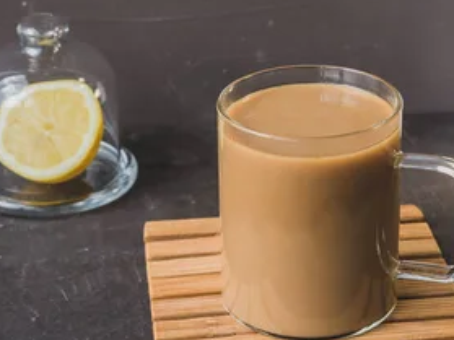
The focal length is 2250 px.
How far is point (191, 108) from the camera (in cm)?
126.7
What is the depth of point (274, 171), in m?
1.026
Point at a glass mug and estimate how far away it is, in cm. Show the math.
Position in the image: (318, 202)
Endpoints: (305, 65), (331, 335)
Size in pixels = √((331 − 305)² + (335 − 65)²) = 271 px
Physical size ≈ 12.6 cm
Distance from the camera = focal length × physical size ÷ size in pixels = 2250 × 12.6 ÷ 271 = 104.6 cm
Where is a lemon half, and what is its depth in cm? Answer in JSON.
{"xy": [48, 130], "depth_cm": 117.9}
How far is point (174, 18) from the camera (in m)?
1.243
